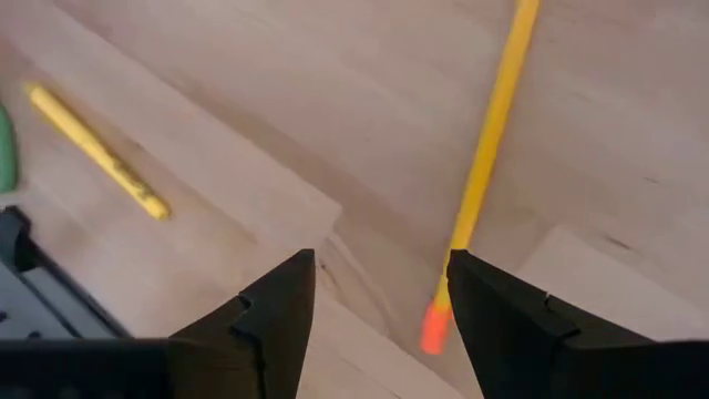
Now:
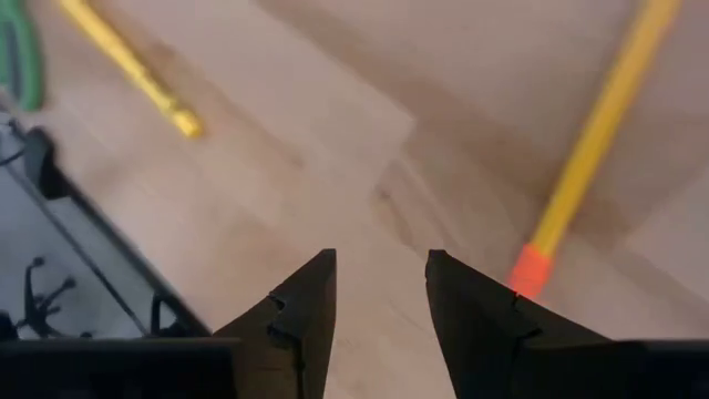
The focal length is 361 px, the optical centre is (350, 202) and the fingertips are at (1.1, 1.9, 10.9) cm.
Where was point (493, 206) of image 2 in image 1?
[406, 274]
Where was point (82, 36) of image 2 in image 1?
[56, 130]
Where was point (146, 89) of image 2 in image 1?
[117, 178]
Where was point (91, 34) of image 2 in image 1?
[64, 131]
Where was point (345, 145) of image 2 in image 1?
[288, 225]
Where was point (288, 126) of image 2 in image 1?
[242, 210]
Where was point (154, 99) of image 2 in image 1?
[124, 186]
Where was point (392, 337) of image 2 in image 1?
[339, 382]
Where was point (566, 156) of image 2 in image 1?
[453, 234]
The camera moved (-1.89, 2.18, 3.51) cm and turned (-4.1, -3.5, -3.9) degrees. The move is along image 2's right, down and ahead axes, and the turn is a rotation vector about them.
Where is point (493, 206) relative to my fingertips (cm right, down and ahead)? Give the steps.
Match in image 1: (406, 274)
Lens distortion: small
With the camera's turn undone = (406, 274) rotated by (4.1, 3.5, 3.9) degrees = (424, 252)
Parallax in x = 424 − 493 = -69 px
Pixels from centre = 424 − 350 = 74 px
Depth = (focal length × move right − pixels from centre × move ahead) ÷ parallax = (361 × (-1.89) − 74 × 3.51) ÷ (-69) = (-682.29 − 259.74) ÷ (-69) = -942.03 ÷ (-69) = 13.7 cm
Right of the camera = (x − centre x) × depth ÷ focal length = (493 − 350) × 13.7 ÷ 361 = 5.4 cm
Down from the camera = (y − centre y) × depth ÷ focal length = (206 − 202) × 13.7 ÷ 361 = 0.2 cm
Offset = (right, down, depth) − fingertips = (5.4, 0.2, 13.7) − (1.1, 1.9, 10.9) = (4.3, -1.7, 2.8) cm
Between the fingers? no
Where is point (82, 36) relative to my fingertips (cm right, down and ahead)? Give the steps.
Match in image 1: (56, 130)
Lens distortion: small
With the camera's turn undone = (56, 130) rotated by (4.1, 3.5, 3.9) degrees = (92, 88)
Parallax in y = 88 − 36 = 52 px
Pixels from centre = 88 − 202 = -114 px
Depth = (focal length × move down − pixels from centre × move ahead) ÷ parallax = (361 × 2.18 − (-114) × 3.51) ÷ 52 = (786.98 − (-400.14)) ÷ 52 = 1187.12 ÷ 52 = 22.8 cm
Right of the camera ≈ -17.2 cm
Down from the camera ≈ -10.7 cm
Offset = (right, down, depth) − fingertips = (-17.2, -10.7, 22.8) − (1.1, 1.9, 10.9) = (-18.3, -12.6, 11.9) cm
Between the fingers? no
